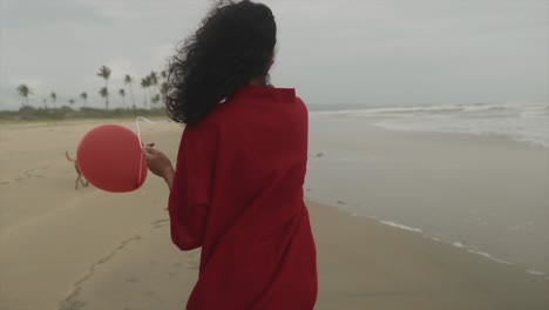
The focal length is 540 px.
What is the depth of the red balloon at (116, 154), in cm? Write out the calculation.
Edge pixels: (75, 159), (145, 160)
True size ≈ 23.0 cm
Size in pixels = √((145 - 75)² + (160 - 159)²) = 70 px
Distance = focal length · true size / size in pixels = 540 · 23.0 / 70 = 177.4 cm
